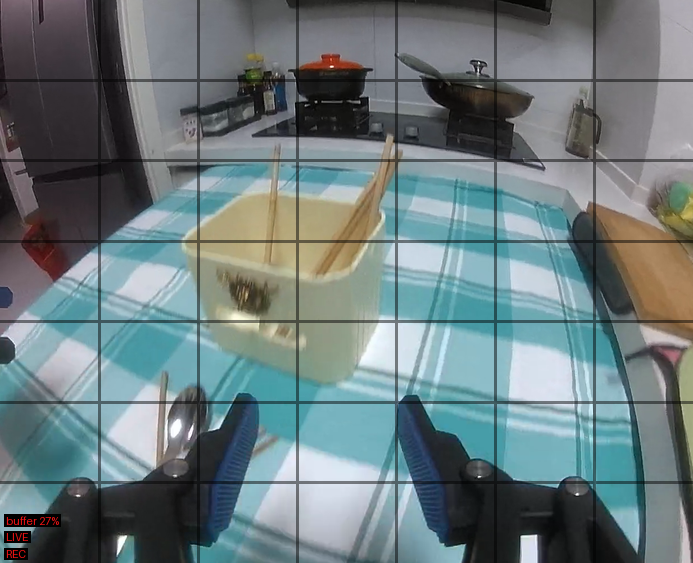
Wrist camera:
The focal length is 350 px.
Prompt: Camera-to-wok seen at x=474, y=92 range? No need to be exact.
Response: It's 710 mm away.

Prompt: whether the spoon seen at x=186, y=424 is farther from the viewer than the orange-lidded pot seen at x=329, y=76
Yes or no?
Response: No.

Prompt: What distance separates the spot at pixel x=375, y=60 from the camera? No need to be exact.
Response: I'd say 1058 mm.

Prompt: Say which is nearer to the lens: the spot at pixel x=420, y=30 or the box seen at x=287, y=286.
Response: The box seen at x=287, y=286 is the nearer one.

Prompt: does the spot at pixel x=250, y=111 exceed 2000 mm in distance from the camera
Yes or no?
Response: No.

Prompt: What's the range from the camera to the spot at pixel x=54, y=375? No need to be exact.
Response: The camera is 296 mm from the spot at pixel x=54, y=375.

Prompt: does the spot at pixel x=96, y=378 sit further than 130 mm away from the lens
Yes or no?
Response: Yes.

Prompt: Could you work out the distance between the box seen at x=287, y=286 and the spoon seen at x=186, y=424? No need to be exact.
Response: About 149 mm.

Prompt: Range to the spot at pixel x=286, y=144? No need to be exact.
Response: It's roughly 779 mm from the lens.

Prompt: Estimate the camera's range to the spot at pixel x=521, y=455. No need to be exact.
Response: The spot at pixel x=521, y=455 sits about 242 mm away.

